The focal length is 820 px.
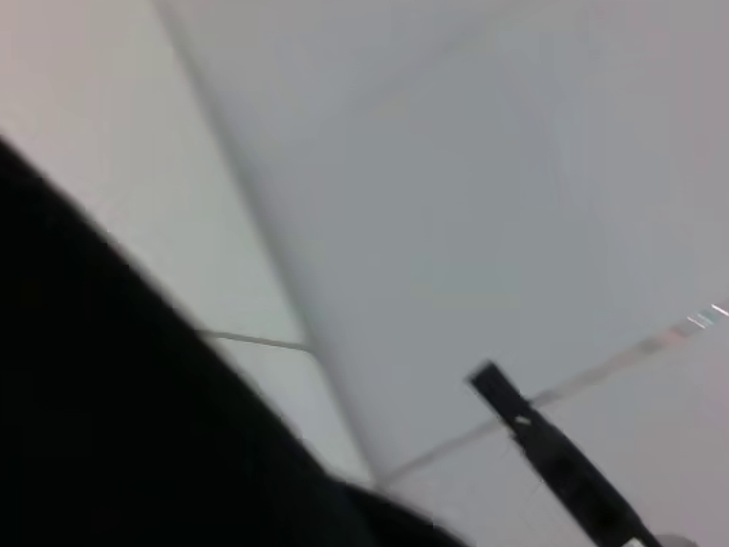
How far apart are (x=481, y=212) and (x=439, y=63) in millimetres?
152

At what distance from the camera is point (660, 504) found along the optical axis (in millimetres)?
695

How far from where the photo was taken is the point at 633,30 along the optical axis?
0.739 meters

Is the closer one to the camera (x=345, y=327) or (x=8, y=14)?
(x=8, y=14)

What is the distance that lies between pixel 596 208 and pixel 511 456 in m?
0.232

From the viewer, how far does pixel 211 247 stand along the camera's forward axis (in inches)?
30.18

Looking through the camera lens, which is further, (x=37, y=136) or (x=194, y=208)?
(x=194, y=208)

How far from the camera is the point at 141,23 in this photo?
3.072 ft

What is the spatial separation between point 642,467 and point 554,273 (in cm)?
17.9

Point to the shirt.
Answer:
(76, 436)

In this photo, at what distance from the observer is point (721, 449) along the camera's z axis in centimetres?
68.2

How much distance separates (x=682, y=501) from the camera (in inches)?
27.13

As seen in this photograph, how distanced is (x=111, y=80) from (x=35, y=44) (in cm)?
10.5

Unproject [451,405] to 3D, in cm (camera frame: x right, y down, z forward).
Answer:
(8.0, 12.2, 76.6)

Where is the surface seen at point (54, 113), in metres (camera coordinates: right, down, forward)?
(-0.239, -0.124, 0.639)

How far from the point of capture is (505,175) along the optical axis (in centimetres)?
76.8

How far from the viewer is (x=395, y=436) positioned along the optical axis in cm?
78.3
